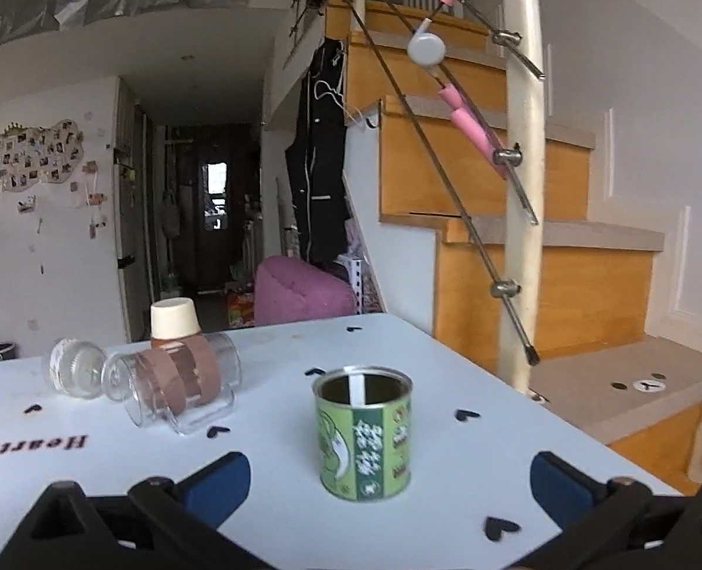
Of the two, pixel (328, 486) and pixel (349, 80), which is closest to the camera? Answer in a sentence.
Pixel (328, 486) is closer.
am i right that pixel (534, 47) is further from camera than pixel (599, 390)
no
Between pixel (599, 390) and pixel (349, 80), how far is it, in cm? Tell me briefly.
Around 88.2 centimeters, point to point.
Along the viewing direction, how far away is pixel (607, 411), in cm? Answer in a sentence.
I'd estimate 49.5 centimeters.
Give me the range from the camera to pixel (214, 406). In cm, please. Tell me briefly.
43.2 centimeters.
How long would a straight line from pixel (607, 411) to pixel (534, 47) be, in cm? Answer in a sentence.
It comes to 49.2 centimeters.
